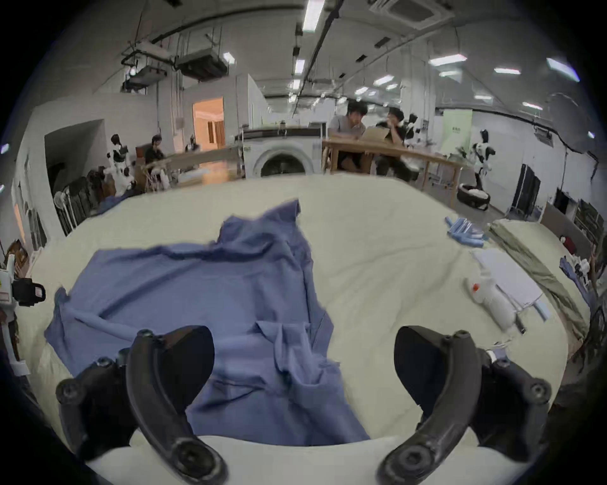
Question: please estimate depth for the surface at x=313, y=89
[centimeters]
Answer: About 622.2 centimeters.

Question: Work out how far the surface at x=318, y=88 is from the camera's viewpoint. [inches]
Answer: About 244.4 inches.

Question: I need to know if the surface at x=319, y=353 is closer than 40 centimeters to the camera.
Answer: yes

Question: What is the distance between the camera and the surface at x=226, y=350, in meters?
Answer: Depth: 0.157 meters.

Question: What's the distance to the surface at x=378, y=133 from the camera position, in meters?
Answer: 1.525 meters, roughly.

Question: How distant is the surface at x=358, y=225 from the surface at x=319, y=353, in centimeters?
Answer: Straight line: 32.2 centimeters.

